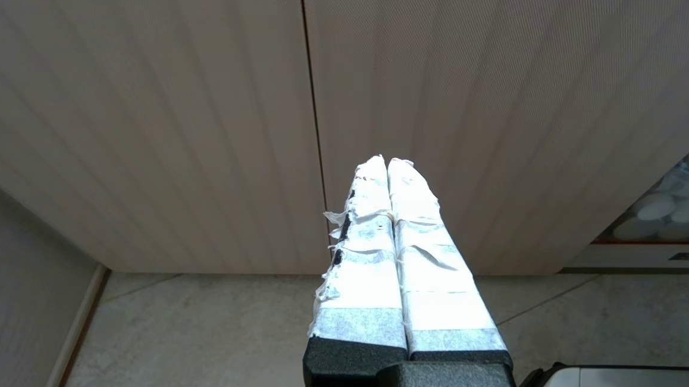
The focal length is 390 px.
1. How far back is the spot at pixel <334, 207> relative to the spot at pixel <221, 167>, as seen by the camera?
7.0 centimetres.
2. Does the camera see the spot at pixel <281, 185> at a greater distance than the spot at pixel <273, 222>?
No.
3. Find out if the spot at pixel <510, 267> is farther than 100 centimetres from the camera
No.
